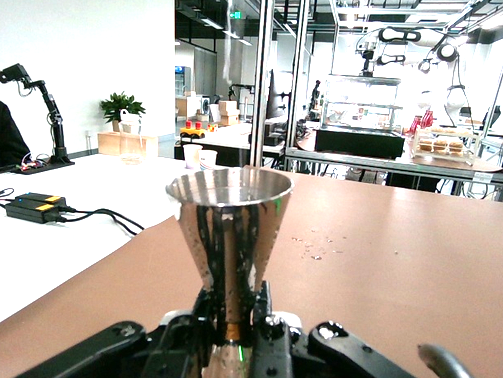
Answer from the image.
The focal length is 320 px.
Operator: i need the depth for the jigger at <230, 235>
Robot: 10.7 centimetres
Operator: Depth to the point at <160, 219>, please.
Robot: 75.9 centimetres
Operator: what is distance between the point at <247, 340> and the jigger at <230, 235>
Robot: 5.4 centimetres
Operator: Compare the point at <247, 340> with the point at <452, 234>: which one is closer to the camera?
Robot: The point at <247, 340>
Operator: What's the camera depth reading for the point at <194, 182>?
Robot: 13.1 centimetres
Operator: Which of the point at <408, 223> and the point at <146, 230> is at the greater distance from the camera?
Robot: The point at <408, 223>
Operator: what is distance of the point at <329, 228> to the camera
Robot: 75.9 centimetres
